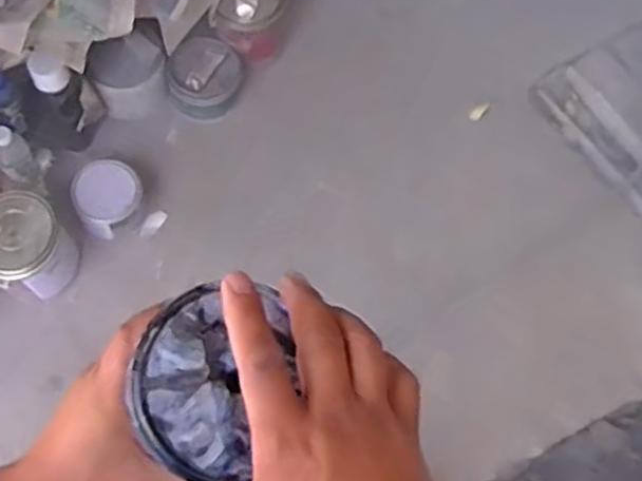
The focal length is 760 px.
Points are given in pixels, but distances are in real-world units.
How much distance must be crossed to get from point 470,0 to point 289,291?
5.576 ft

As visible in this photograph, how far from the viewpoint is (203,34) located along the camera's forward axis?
158.6 centimetres

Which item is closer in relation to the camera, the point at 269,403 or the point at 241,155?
the point at 269,403

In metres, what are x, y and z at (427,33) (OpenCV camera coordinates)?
(0.239, -0.468, 1.721)

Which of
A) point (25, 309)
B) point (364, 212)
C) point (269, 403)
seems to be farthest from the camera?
point (364, 212)

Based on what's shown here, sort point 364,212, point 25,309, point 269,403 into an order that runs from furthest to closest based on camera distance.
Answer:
1. point 364,212
2. point 25,309
3. point 269,403

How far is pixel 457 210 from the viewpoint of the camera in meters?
1.623

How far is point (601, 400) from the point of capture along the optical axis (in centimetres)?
149.7

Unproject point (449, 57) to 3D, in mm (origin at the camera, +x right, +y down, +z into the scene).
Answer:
(289, -413, 1726)

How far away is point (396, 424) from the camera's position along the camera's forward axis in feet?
1.148

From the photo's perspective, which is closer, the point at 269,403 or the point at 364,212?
the point at 269,403

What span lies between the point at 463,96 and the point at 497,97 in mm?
86

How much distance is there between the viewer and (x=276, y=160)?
5.170ft

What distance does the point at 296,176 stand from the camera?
5.158ft

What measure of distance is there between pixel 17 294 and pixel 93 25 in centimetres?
50.6

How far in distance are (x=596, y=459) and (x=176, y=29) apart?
120.2 cm

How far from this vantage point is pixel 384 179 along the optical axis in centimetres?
160.3

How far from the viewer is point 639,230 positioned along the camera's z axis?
1647 millimetres

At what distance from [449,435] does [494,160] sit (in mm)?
611

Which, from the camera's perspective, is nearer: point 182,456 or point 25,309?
point 182,456

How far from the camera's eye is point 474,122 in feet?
5.580

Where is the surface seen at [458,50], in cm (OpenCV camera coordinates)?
(31.3, -43.3, 174.0)

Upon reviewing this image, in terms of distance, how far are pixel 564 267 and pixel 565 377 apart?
0.895ft
